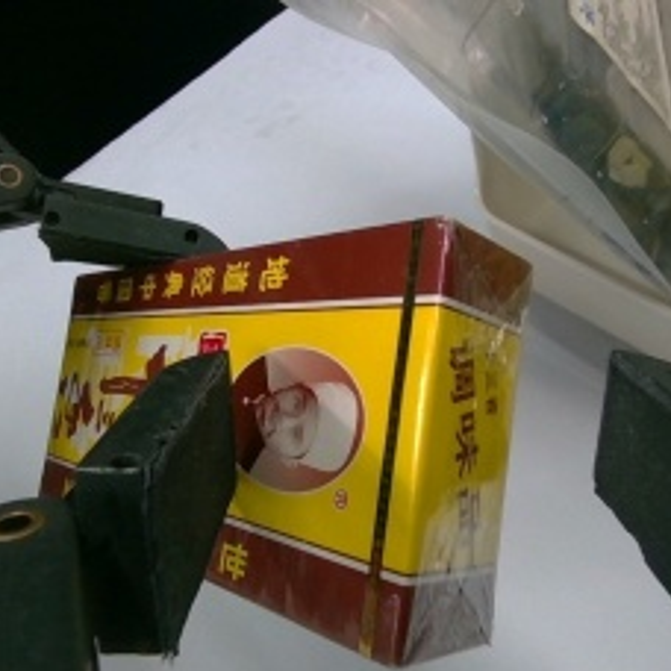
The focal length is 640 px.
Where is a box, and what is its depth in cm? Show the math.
Position in the image: (363, 319)
Edge pixels: (261, 605), (302, 239)
Apparent size = √((302 − 261)² + (605 − 239)²) = 368 px
Actual size ≈ 4.9 cm
Depth = focal length × actual size ÷ apparent size = 640 × 4.9 ÷ 368 = 8.5 cm
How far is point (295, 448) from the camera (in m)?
0.08
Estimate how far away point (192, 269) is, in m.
0.11
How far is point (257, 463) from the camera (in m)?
0.09
